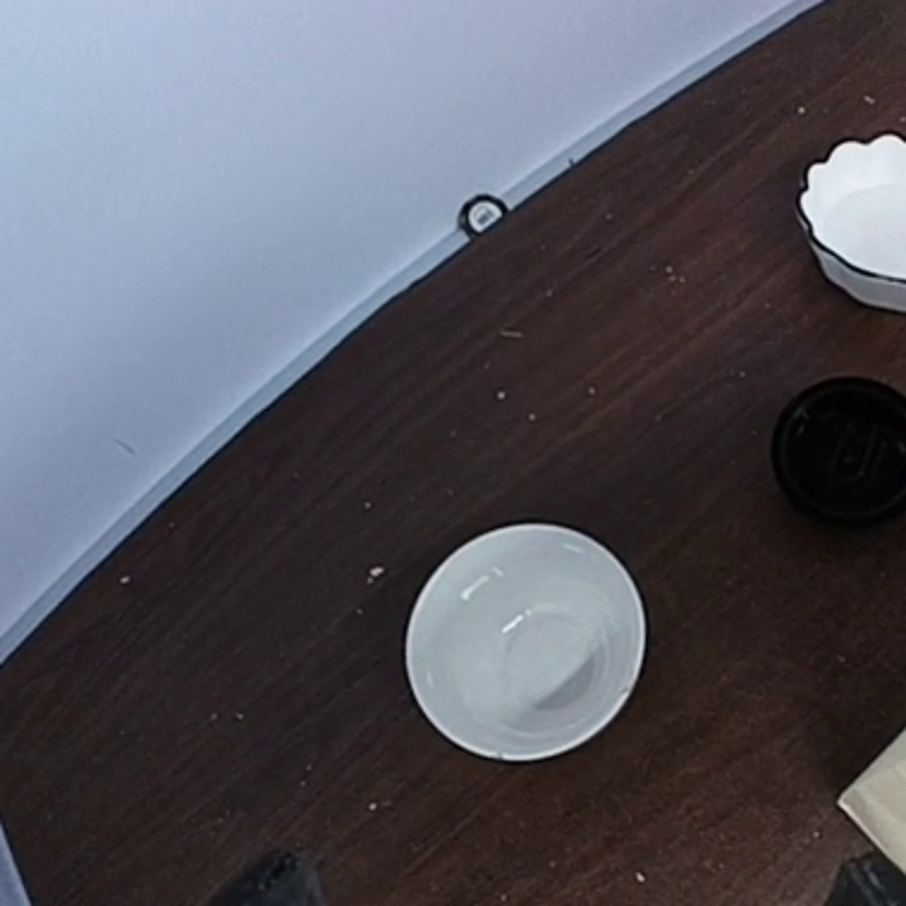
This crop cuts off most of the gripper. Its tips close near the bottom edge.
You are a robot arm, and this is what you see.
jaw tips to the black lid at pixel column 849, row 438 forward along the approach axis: 349 millimeters
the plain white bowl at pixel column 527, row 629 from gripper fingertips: 327 millimeters
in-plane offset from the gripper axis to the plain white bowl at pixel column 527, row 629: left by 25 millimeters; down by 155 millimeters
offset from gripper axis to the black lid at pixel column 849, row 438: right by 156 millimeters; down by 69 millimeters
